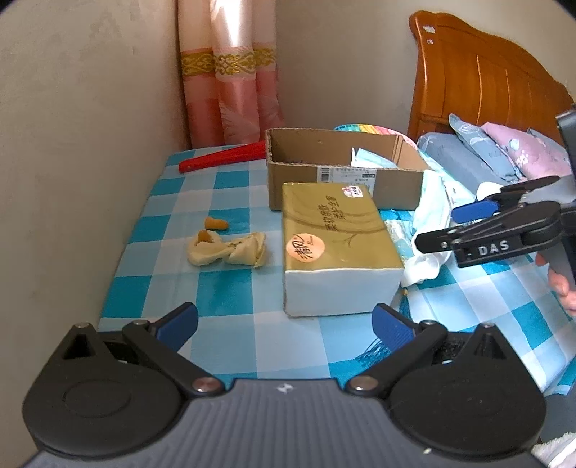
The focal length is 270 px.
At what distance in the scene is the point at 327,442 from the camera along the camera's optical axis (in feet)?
0.14

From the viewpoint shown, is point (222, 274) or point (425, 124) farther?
point (425, 124)

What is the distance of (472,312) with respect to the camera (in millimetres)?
220

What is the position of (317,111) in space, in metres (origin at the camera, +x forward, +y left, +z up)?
(1.108, -0.147, 0.593)

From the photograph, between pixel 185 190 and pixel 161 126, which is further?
pixel 161 126

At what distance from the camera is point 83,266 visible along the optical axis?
20.5cm

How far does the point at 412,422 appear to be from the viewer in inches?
1.70

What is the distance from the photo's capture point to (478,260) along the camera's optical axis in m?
0.14

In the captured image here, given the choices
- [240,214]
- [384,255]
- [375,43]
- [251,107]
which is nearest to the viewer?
[384,255]

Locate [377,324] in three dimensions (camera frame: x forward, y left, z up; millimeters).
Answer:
(127, -47, -42)

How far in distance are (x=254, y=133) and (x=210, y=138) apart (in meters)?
0.13

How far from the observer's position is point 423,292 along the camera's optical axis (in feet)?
0.80

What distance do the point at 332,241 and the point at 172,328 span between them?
0.472 feet

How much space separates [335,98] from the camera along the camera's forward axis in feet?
3.51

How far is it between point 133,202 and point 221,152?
0.20 metres

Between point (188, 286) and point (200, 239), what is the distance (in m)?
0.05

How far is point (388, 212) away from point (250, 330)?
0.24 meters

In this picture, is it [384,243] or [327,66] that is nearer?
[384,243]

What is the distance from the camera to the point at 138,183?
13.71 inches

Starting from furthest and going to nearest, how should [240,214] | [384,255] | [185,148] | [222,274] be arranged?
1. [185,148]
2. [240,214]
3. [222,274]
4. [384,255]

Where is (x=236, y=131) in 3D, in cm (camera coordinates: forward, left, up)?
(57.0, 11.2, 25.2)

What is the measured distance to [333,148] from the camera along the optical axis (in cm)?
41.6

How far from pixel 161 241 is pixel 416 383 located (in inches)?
12.29
